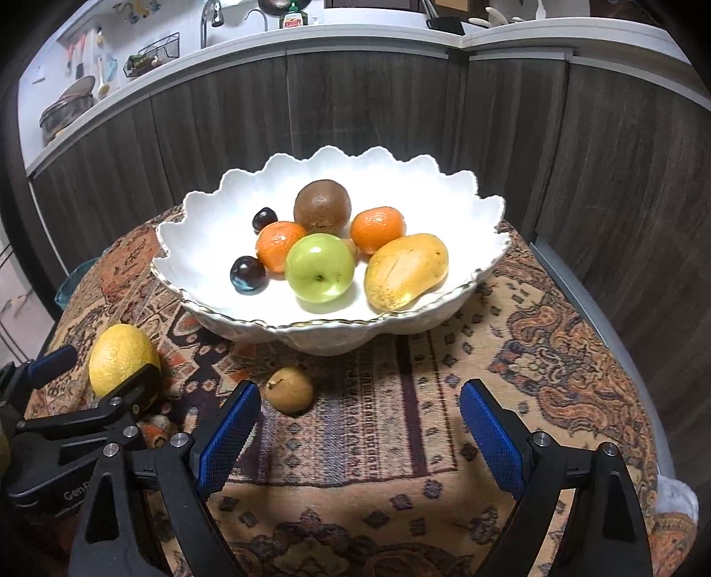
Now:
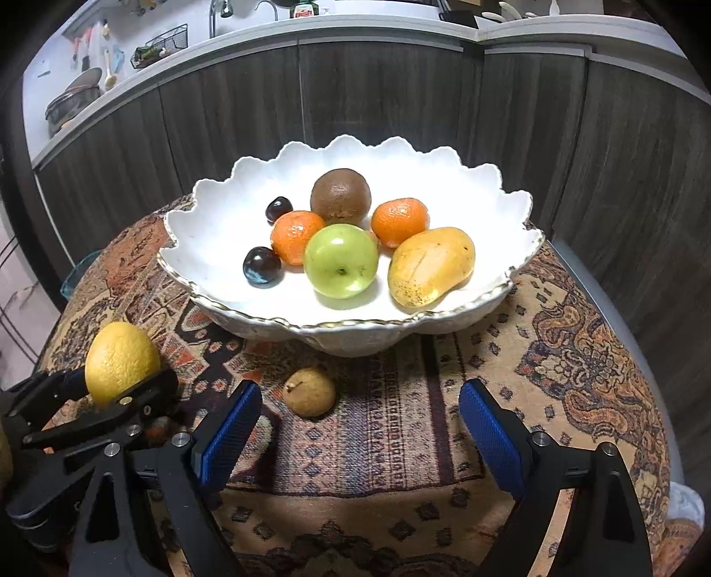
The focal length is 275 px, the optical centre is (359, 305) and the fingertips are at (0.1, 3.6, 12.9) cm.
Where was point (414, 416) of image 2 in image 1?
[388, 411]
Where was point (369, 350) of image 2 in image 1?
[340, 349]
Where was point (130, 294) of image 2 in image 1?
[125, 302]
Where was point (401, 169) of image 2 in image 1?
[382, 178]
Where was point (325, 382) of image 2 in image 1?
[303, 379]
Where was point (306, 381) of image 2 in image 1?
[286, 378]
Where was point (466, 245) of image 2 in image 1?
[439, 250]
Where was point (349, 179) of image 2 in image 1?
[330, 190]
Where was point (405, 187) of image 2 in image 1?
[385, 196]
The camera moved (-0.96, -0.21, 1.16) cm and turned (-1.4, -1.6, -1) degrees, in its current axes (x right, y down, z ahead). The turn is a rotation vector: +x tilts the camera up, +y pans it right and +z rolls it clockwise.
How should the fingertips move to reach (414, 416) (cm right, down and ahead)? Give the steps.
In image 1: (388, 411)
Lens distortion: too large to triangulate
Depth ≈ 13.4 cm
Right of the camera ≈ 2.9 cm
Down from the camera ≈ 5.8 cm
From the fingertips = (right, down, depth) - fingertips = (2.9, 5.8, 13.4) - (0.1, 3.6, 12.9) = (2.8, 2.2, 0.5) cm
Between the fingers? no
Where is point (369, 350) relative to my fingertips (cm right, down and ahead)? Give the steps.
In image 1: (340, 349)
Lens distortion: small
With the camera's turn undone = (340, 349) rotated by (1.4, 1.6, 1) degrees = (347, 342)
Parallax in x = 347 - 369 = -22 px
Pixels from centre = 347 - 359 = -12 px
Depth = (focal length · move right - pixels from centre · move ahead) / parallax = (275 · (-0.96) - (-12) · 1.16) / (-22) = (-264 - (-13.92)) / (-22) = -250.08 / (-22) = 11.4 cm
Right of the camera = (x - centre x) · depth / focal length = (369 - 359) · 11.4 / 275 = 0.4 cm
Down from the camera = (y - centre y) · depth / focal length = (350 - 305) · 11.4 / 275 = 1.9 cm
From the fingertips = (right, down, depth) - fingertips = (0.4, 1.9, 11.4) - (0.1, 3.6, 12.9) = (0.3, -1.7, -1.5) cm
Between the fingers? no
